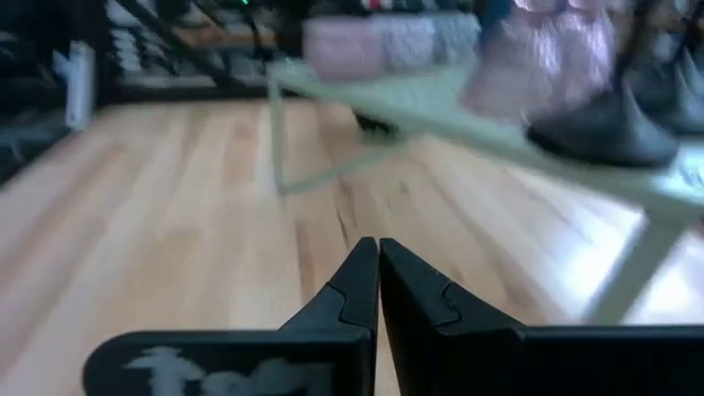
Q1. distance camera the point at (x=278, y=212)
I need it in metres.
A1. About 0.370 m

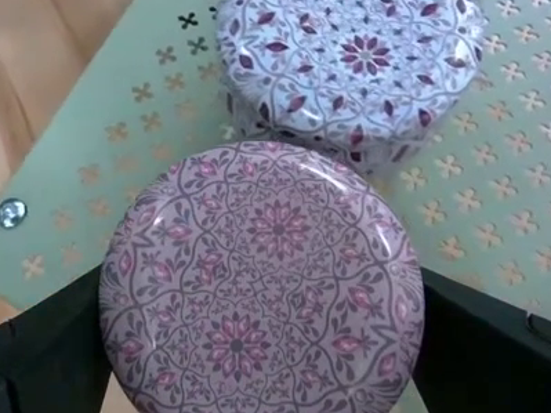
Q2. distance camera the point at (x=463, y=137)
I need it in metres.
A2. About 0.142 m

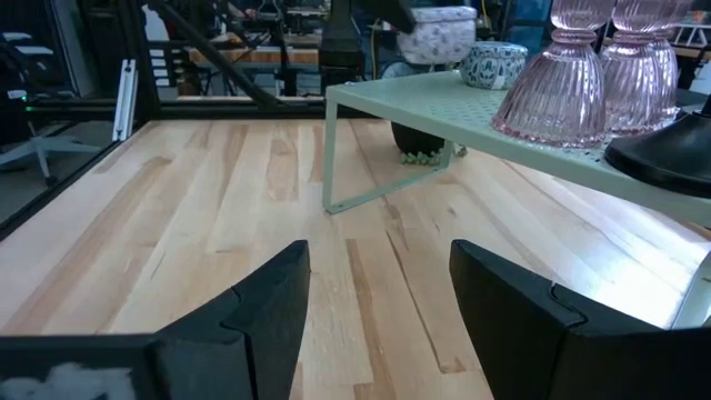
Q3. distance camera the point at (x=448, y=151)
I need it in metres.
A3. About 0.520 m

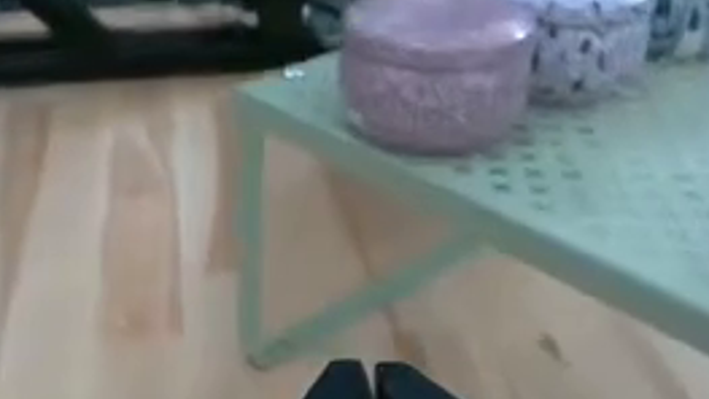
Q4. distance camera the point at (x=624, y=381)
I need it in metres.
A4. About 0.400 m

